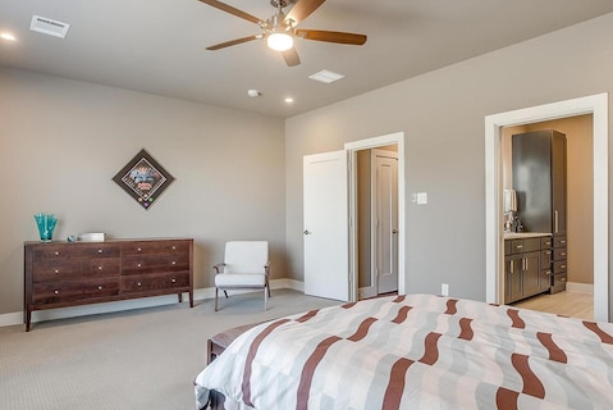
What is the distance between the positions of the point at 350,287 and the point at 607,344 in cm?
380

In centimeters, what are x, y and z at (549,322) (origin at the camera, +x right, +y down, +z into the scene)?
(119, 57, 178)

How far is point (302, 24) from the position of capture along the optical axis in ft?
10.8

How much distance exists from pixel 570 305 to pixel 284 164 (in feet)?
15.0

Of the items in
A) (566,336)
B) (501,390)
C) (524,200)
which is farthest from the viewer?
(524,200)

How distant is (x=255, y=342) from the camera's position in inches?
64.8

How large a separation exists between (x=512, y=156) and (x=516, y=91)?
253 centimetres

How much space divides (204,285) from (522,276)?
4266mm

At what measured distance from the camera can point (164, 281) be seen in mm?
4807

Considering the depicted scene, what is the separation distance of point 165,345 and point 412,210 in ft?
9.71

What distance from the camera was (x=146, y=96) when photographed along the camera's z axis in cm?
519

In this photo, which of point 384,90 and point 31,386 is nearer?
point 31,386

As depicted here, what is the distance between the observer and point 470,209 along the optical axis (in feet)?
12.7

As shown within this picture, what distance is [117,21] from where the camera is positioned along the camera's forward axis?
325 cm

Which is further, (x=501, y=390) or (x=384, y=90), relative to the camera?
(x=384, y=90)

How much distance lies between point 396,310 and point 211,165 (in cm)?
423

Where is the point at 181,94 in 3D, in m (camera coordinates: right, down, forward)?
(-1.64, -1.46, 5.19)

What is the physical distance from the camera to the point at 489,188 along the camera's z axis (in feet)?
12.1

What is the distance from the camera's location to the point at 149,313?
4.73 meters

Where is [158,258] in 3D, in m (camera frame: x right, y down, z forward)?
(-1.81, 0.66, 4.78)

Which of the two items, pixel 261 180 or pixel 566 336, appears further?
pixel 261 180

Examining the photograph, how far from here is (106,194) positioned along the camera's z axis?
16.0 ft

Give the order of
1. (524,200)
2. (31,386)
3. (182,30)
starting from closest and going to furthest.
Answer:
1. (31,386)
2. (182,30)
3. (524,200)
